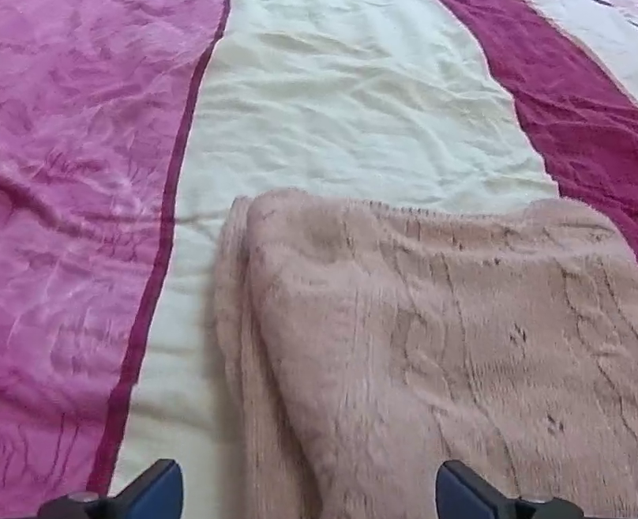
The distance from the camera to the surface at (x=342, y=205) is 11.6 inches.
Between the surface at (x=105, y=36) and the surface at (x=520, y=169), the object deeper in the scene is the surface at (x=105, y=36).
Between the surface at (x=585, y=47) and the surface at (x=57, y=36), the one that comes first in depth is the surface at (x=57, y=36).
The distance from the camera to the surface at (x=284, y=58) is 21.1 inches.
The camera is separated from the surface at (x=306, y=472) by 6.9 inches.
